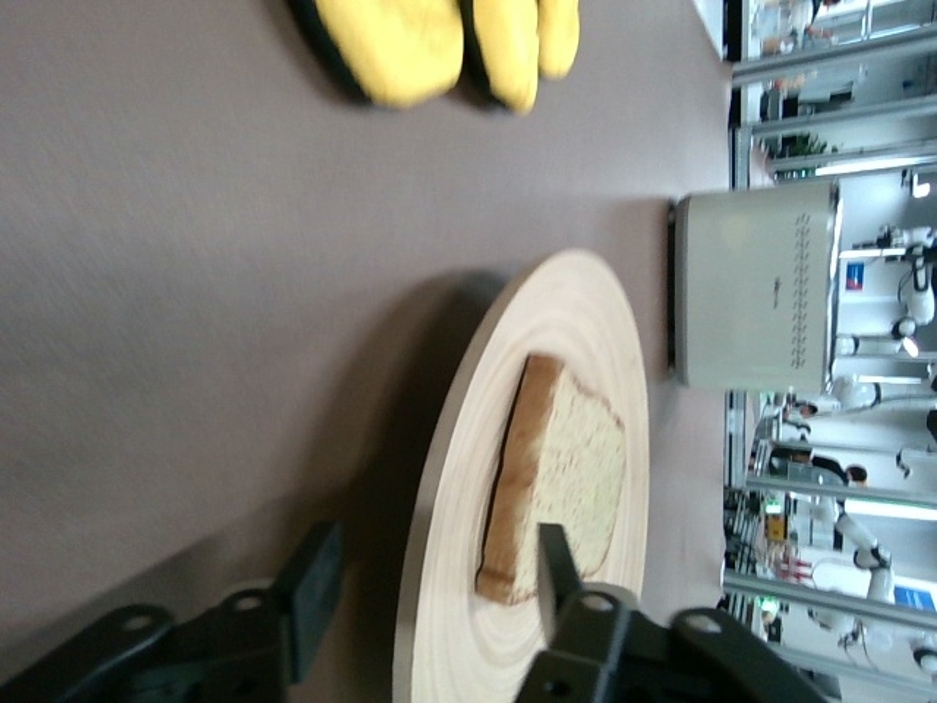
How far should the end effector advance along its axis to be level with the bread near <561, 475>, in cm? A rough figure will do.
10 cm from the fingertips.
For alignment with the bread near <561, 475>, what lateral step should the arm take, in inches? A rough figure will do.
Something like 2 in right.
